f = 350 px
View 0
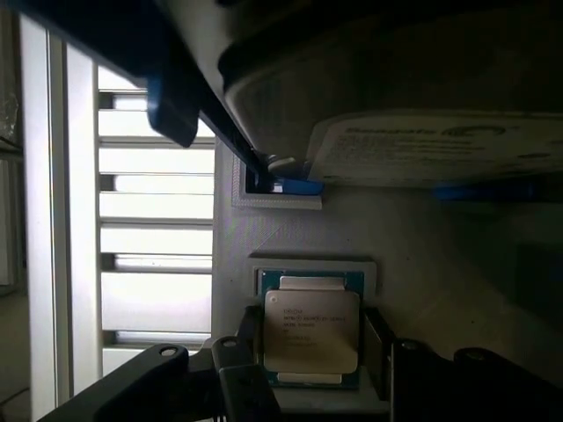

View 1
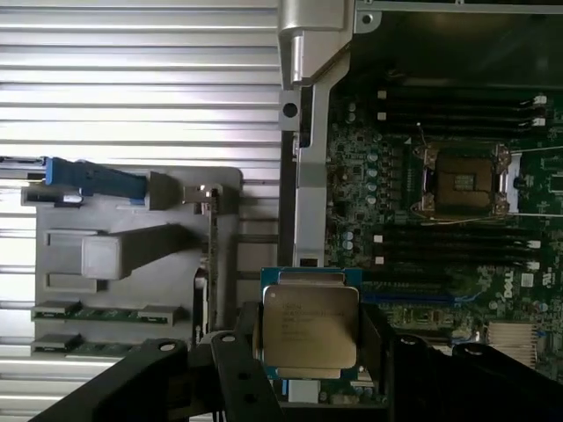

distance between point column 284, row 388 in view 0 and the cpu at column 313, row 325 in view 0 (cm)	3.6
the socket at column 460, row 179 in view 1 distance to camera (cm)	34.0
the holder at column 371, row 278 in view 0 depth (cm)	15.3
